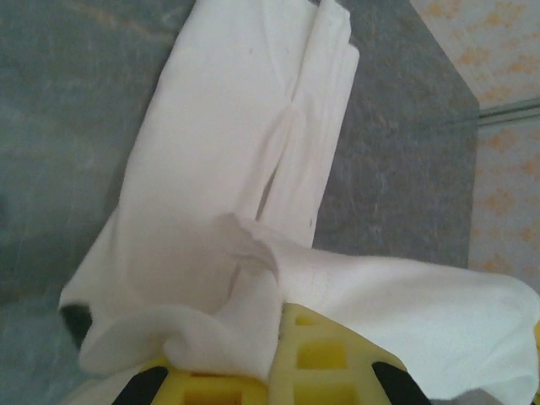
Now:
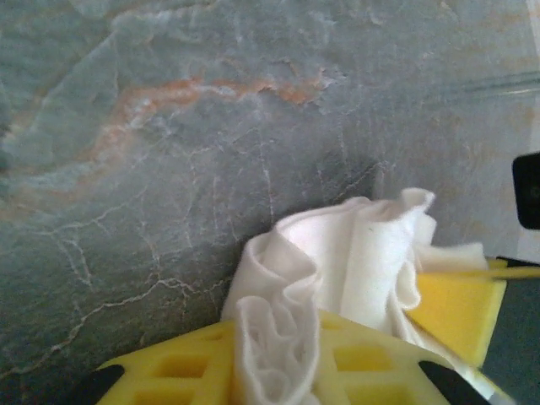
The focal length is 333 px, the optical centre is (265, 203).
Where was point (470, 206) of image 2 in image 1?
[389, 157]
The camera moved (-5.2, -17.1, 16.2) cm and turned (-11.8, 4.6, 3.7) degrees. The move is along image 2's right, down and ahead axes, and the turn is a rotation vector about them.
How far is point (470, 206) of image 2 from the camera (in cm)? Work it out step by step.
In image 1: (389, 157)
Lens distortion: small
Without the rotation = (389, 157) rotated by (11.8, -4.6, -3.7) degrees = (360, 79)
Disparity in y = 79 - 206 = -127 px
Pixels from centre = 79 - 203 = -124 px
Depth = (focal length * move down - pixels from centre * move ahead) / disparity = (333 * (-17.1) - (-124) * 16.2) / (-127) = (-5694.3 - (-2008.8)) / (-127) = -3685.5 / (-127) = 29.0 cm
